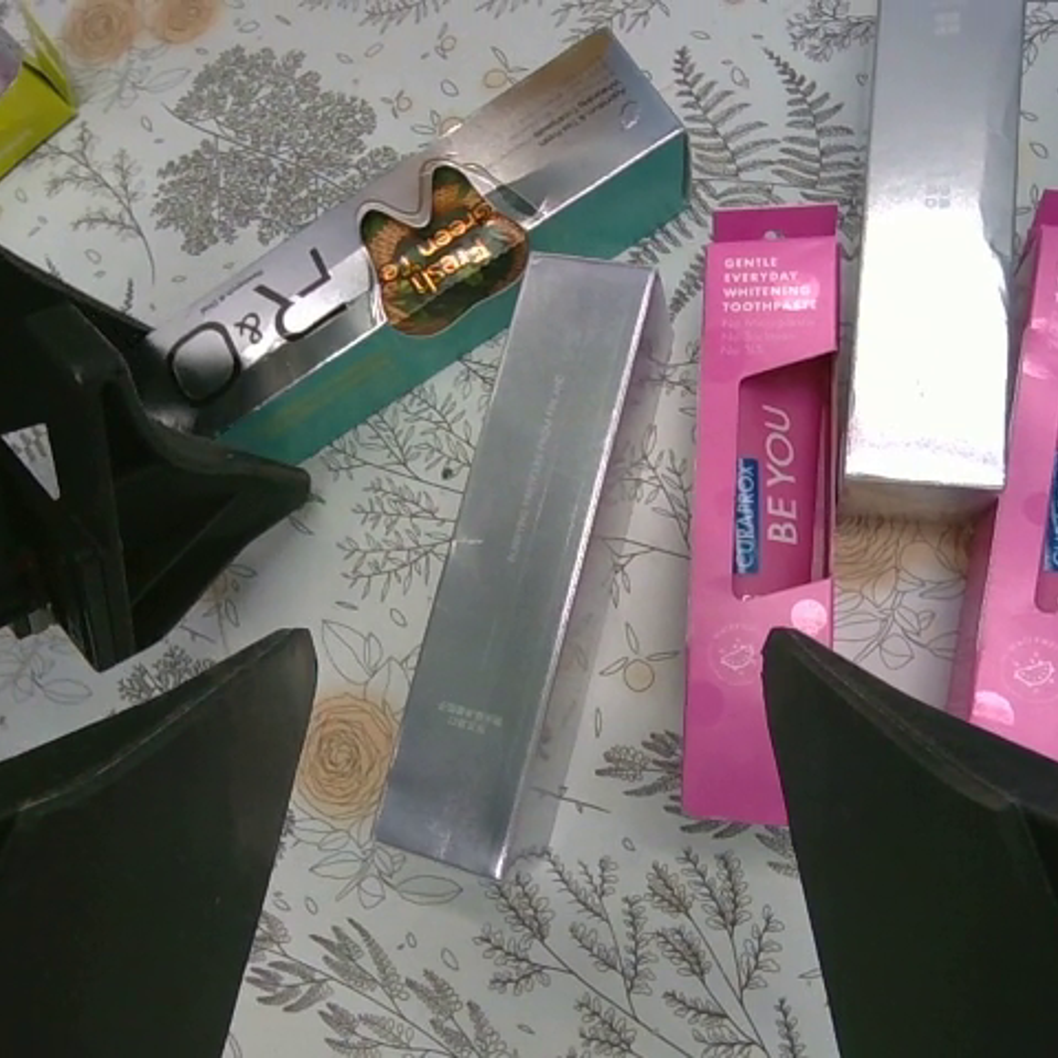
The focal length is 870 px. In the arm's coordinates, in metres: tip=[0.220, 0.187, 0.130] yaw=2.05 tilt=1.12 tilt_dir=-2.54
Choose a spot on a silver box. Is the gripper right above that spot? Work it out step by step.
Silver box: at (931, 373)
Going straight down, the gripper lands at: (635, 691)
Error right in the picture ≈ 0.083 m
Error up in the picture ≈ 0.074 m
Picture right, in the arm's axes = (cos(yaw), sin(yaw)) = (cos(2.05), sin(2.05)) = (-0.461, 0.887)
Picture up, in the arm's axes = (-sin(yaw), cos(yaw)) = (-0.887, -0.461)
Move = error right * picture right + error up * picture up = 0.083 * (-0.461, 0.887) + 0.074 * (-0.887, -0.461) = (-0.104, 0.040) m
New position = tip + move = (0.220, 0.187) + (-0.104, 0.040) = (0.116, 0.227) m
Distance to move = sqrt((-0.104)^2 + 0.040^2) = 0.111 m
Lined up (within 0.02 m)? 0.111 >= 0.02, so no
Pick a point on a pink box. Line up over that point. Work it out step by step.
Pink box: at (765, 468)
Going straight down, the gripper lands at: (635, 691)
Error right in the picture ≈ 0.041 m
Error up in the picture ≈ 0.058 m
Picture right, in the arm's axes = (cos(yaw), sin(yaw)) = (cos(2.05), sin(2.05)) = (-0.461, 0.887)
Picture up, in the arm's axes = (-sin(yaw), cos(yaw)) = (-0.887, -0.461)
Move = error right * picture right + error up * picture up = 0.041 * (-0.461, 0.887) + 0.058 * (-0.887, -0.461) = (-0.070, 0.010) m
New position = tip + move = (0.220, 0.187) + (-0.070, 0.010) = (0.150, 0.197) m
Distance to move = sqrt((-0.070)^2 + 0.010^2) = 0.071 m
Lined up already (within 0.02 m)? 0.071 >= 0.02, so no
